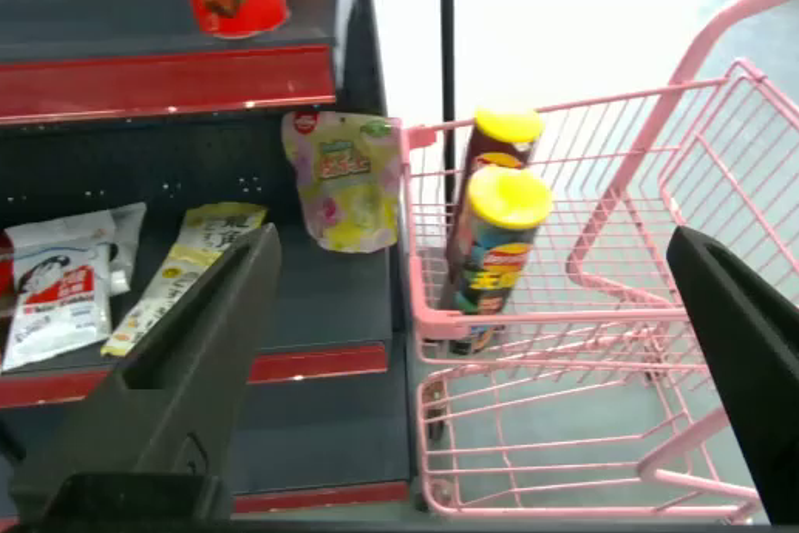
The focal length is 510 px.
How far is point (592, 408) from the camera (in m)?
1.141
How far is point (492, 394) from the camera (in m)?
1.151
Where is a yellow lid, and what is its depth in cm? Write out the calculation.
Location: (507, 190)
Opposite edges: (469, 192), (551, 205)
Size in the image = √((551 − 469)² + (205 − 192)²) = 83 px
Real size ≈ 6.8 cm
Distance from the camera = focal length × real size / size in the image = 510 × 6.8 / 83 = 41.8 cm
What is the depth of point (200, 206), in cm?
83.6
